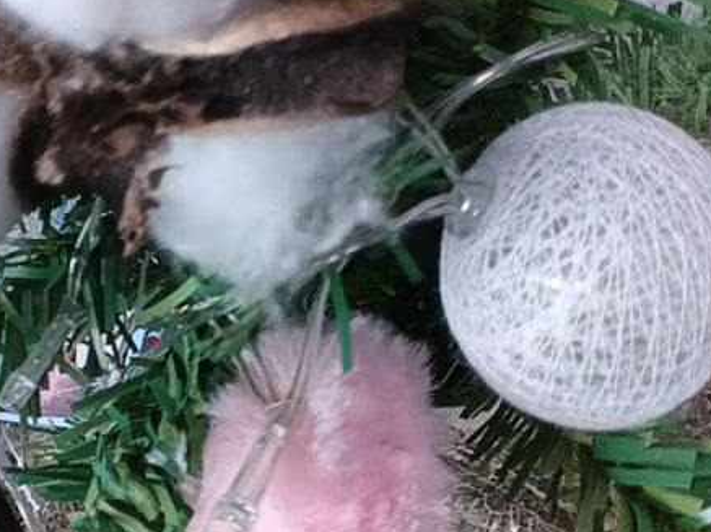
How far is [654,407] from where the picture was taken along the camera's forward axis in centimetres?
6.8

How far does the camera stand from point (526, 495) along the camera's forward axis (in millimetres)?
207

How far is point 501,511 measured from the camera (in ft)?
0.69

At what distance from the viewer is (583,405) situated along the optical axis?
0.229 feet

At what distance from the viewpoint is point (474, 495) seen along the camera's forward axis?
0.719 ft

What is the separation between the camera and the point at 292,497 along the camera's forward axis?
72 millimetres

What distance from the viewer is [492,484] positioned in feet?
0.71
